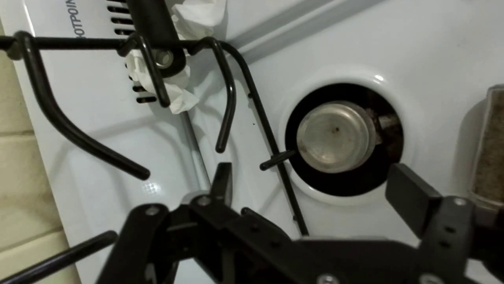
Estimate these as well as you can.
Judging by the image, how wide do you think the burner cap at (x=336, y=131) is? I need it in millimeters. The real-world width of the burner cap at (x=336, y=131) is close to 67 millimeters.
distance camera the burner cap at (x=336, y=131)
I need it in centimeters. The burner cap at (x=336, y=131) has a depth from the camera of 24.3 centimeters.
